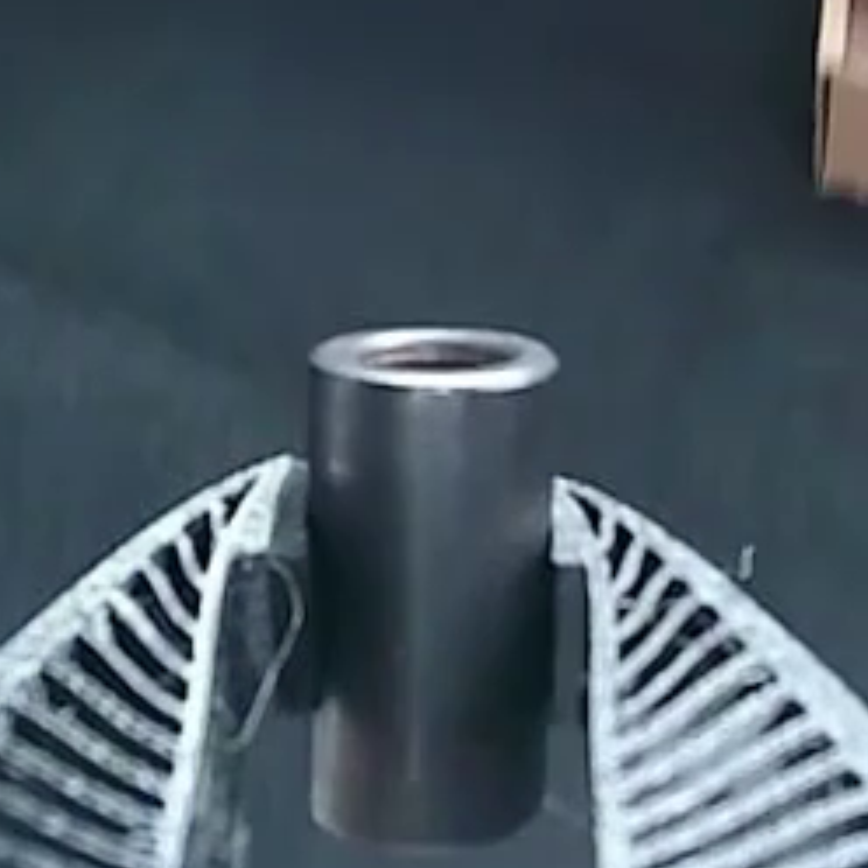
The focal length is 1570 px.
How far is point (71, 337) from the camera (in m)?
0.393
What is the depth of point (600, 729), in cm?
10.3
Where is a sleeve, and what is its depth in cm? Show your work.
Location: (432, 645)
Opposite edges: (432, 327), (432, 845)
Span in the image = 845 - 327 = 518 px
Physical span ≈ 4.0 cm
Depth = focal length × physical span / span in the image = 1570 × 4.0 / 518 = 12.1 cm
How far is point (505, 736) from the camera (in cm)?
12.3
